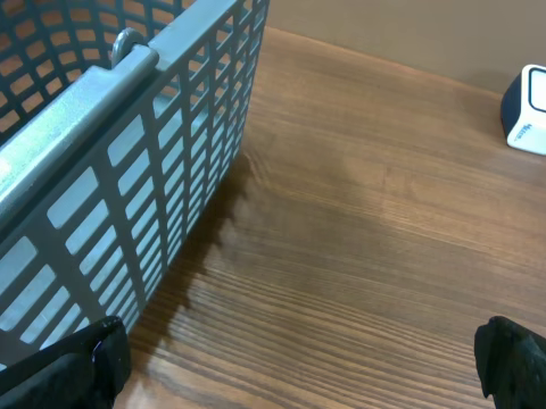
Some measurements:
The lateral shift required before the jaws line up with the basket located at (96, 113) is 75 mm to the left.
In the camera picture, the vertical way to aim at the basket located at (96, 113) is up.
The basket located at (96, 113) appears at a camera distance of 130 mm.
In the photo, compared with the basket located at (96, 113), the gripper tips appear lower.
